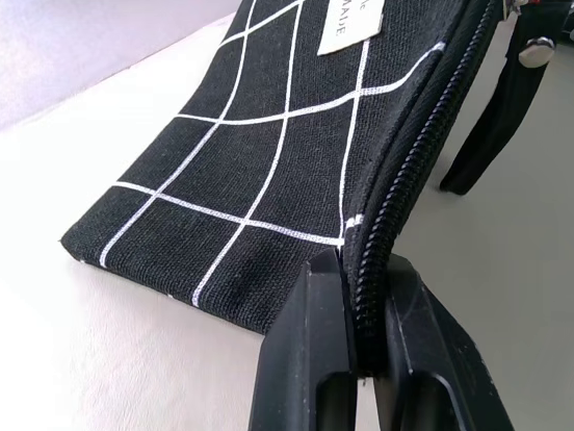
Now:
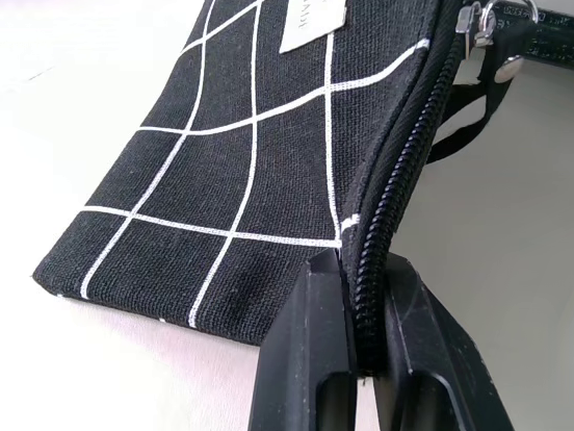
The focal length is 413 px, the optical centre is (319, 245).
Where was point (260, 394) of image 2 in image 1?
on the gripper
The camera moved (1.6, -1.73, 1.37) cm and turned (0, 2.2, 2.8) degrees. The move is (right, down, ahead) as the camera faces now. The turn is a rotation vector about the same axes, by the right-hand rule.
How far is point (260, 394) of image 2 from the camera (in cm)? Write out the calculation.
Same point in image 1: it moves with the camera, so can't triangulate
Depth by eye ≈ 6.2 cm
